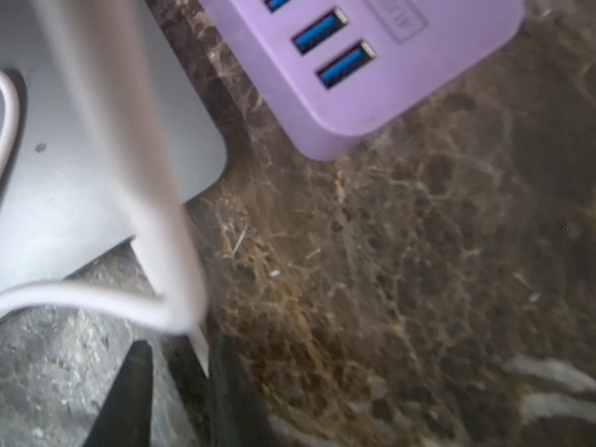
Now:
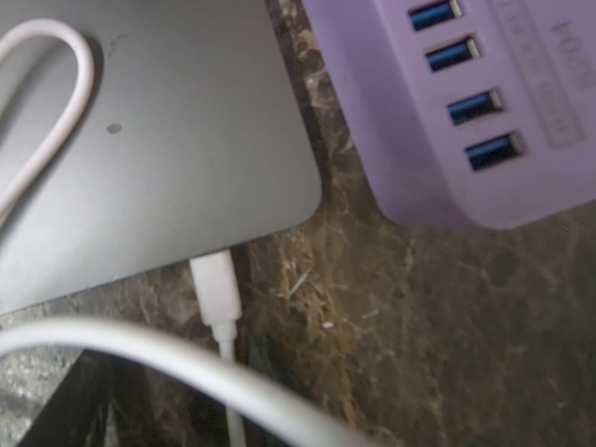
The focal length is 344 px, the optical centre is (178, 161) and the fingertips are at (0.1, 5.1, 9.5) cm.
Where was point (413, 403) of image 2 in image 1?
[375, 330]
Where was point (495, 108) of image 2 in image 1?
[343, 25]
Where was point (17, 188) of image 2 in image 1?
out of view
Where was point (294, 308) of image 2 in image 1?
[240, 265]
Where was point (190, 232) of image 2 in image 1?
[121, 217]
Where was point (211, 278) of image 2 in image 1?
[151, 253]
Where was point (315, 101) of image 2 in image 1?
[220, 72]
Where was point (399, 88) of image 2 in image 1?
[250, 36]
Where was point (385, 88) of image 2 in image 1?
[245, 41]
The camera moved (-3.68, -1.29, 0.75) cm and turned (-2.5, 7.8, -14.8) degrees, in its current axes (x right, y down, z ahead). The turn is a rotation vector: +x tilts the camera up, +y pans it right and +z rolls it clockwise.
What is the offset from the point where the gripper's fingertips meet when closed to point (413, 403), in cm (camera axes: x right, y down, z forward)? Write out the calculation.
Same point in image 1: (375, 330)
Lens distortion: small
Corrected for the turn = (375, 330) rotated by (2.5, -7.8, 14.8) degrees = (271, 338)
Shift in x = 271 − 413 = -142 px
Pixels from centre = 271 − 178 = 93 px
Depth = (focal length × move right − pixels from centre × move ahead) ÷ shift = (344 × (-3.68) − 93 × 0.75) ÷ (-142) = (-1265.92 − 69.75) ÷ (-142) = -1335.67 ÷ (-142) = 9.4 cm
Right of the camera ≈ 6.5 cm
Down from the camera ≈ 6.2 cm
From the fingertips = (right, down, depth) − fingertips = (6.5, 6.2, 9.4) − (0.1, 5.1, 9.5) = (6.4, 1.1, -0.1) cm
If I closed now, would that point be between the fingertips? no
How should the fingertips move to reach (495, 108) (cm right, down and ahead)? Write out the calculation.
Same point in image 1: (343, 25)
Lens distortion: small
Corrected for the turn = (343, 25) rotated by (2.5, -7.8, 14.8) degrees = (320, 55)
Shift in x = 320 − 495 = -175 px
Pixels from centre = 320 − 178 = 142 px
Depth = (focal length × move right − pixels from centre × move ahead) ÷ shift = (344 × (-3.68) − 142 × 0.75) ÷ (-175) = (-1265.92 − 106.5) ÷ (-175) = -1372.42 ÷ (-175) = 7.8 cm
Right of the camera = (x − centre x) × depth ÷ focal length = (495 − 178) × 7.8 ÷ 344 = 7.2 cm
Down from the camera = (y − centre y) × depth ÷ focal length = (108 − 161) × 7.8 ÷ 344 = -1.2 cm
From the fingertips = (right, down, depth) − fingertips = (7.2, -1.2, 7.8) − (0.1, 5.1, 9.5) = (7.1, -6.3, -1.7) cm
If I closed now, would that point be between the fingertips? no
